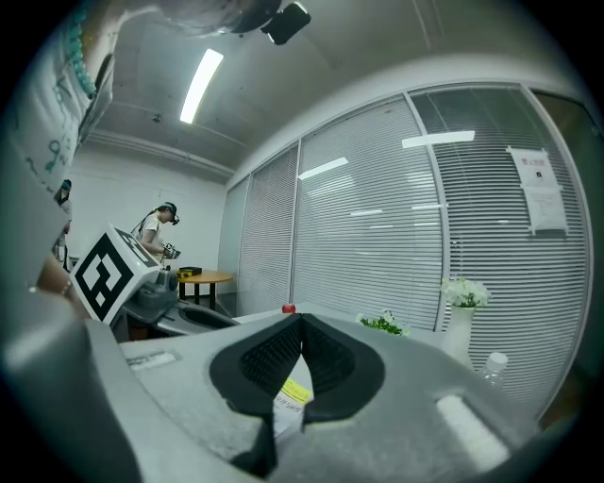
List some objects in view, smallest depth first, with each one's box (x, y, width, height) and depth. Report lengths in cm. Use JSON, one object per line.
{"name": "green potted plant", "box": [357, 309, 53, 28], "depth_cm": 40.1}
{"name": "red object", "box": [282, 304, 13, 9], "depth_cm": 77.9}
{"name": "yellow black box", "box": [176, 267, 26, 11], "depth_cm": 144.4}
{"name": "round wooden table", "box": [178, 269, 55, 41], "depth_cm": 169.3}

